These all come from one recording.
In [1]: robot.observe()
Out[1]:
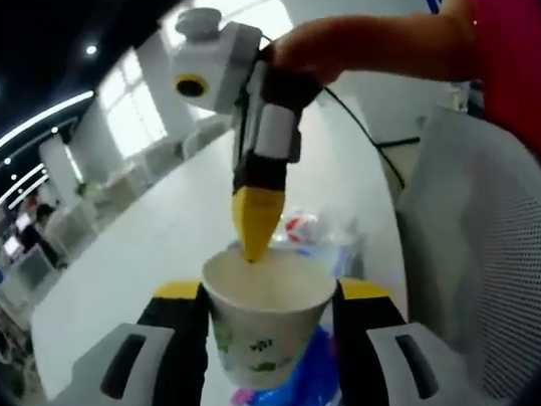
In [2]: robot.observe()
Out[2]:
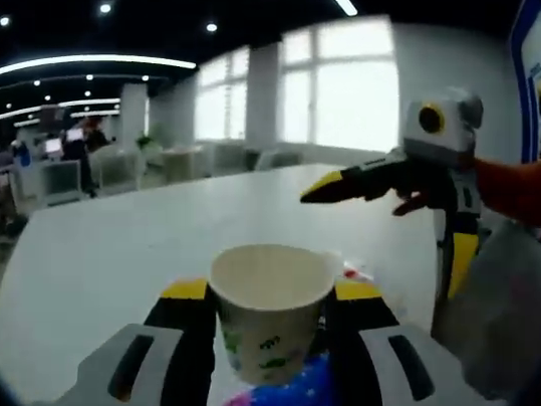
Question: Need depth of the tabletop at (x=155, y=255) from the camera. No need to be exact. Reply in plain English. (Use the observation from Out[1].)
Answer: Its depth is about 492 millimetres.

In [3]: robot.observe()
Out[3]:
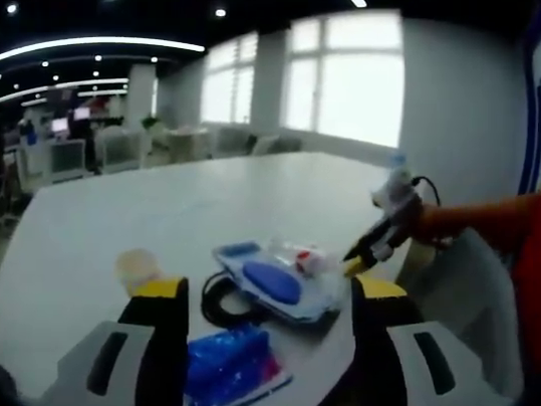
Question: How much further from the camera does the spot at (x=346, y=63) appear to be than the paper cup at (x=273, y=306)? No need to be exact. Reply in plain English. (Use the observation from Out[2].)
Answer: My estimate is 2050 millimetres.

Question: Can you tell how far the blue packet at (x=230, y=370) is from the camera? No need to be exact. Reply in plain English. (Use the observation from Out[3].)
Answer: Close to 180 millimetres.

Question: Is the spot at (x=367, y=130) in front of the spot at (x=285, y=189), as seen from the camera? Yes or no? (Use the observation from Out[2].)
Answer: No.

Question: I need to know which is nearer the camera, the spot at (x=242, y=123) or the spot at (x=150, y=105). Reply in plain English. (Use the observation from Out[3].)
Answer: It's the spot at (x=242, y=123).

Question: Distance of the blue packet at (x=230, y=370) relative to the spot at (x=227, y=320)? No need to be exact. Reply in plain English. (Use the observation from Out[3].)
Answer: Approximately 93 millimetres.

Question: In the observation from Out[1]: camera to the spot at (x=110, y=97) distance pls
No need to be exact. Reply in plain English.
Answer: 2952 millimetres or so.

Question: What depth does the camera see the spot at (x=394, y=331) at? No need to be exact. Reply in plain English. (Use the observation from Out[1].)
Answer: The camera is 54 millimetres from the spot at (x=394, y=331).

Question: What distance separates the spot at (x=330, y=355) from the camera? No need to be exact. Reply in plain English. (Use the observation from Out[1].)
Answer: Around 175 millimetres.

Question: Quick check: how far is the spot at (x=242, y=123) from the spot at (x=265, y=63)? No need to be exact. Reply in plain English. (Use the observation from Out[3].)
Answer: That's roughly 1125 millimetres.

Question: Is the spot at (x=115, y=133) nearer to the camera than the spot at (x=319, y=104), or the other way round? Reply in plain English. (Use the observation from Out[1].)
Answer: Going with the spot at (x=319, y=104).

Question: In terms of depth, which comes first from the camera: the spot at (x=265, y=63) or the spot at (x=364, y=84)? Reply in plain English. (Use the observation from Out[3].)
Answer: Closer: the spot at (x=364, y=84)

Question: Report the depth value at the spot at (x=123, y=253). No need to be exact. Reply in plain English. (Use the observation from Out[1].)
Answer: 562 millimetres from the camera.

